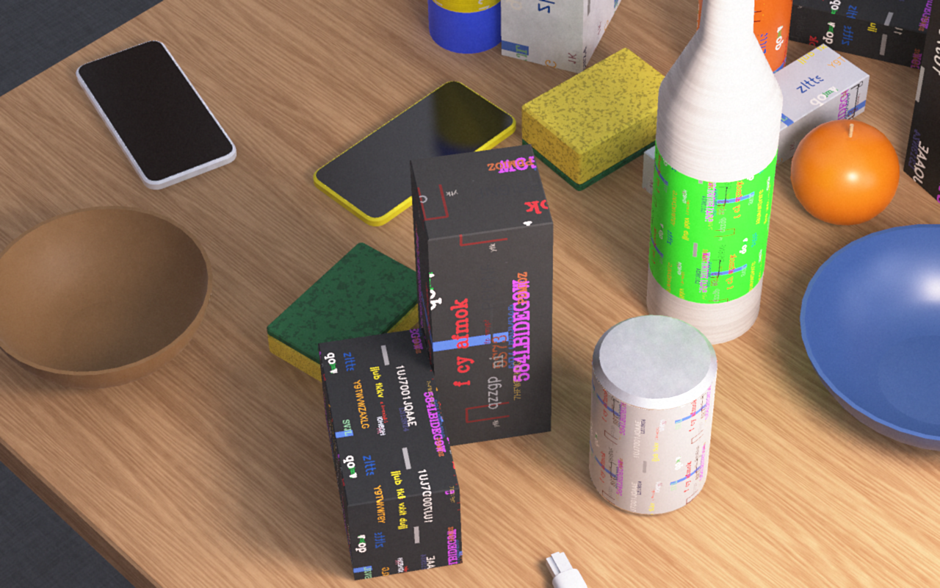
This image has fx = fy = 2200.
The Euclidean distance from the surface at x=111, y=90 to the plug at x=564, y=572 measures 0.55 metres.
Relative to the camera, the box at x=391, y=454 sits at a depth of 1.31 metres.
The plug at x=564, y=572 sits 1.32 metres from the camera.
